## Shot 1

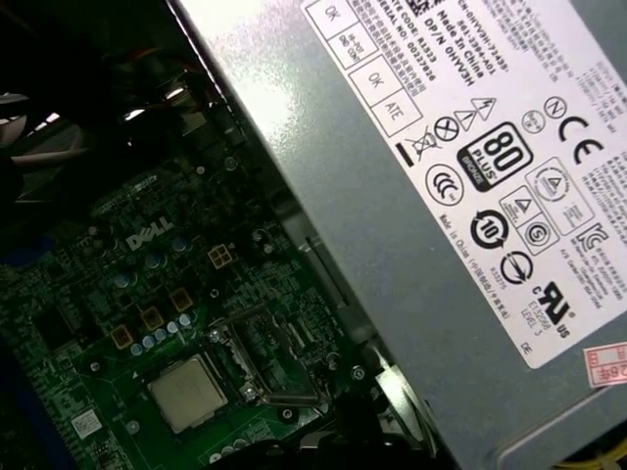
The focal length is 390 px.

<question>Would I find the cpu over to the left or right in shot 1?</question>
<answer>Left</answer>
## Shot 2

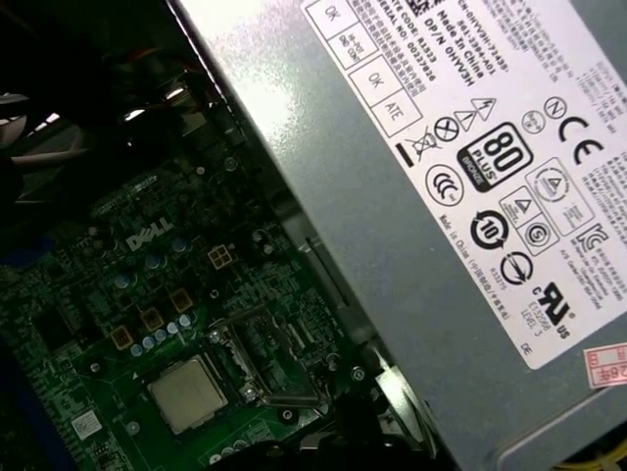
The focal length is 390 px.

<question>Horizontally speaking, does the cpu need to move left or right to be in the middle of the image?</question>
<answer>Right</answer>
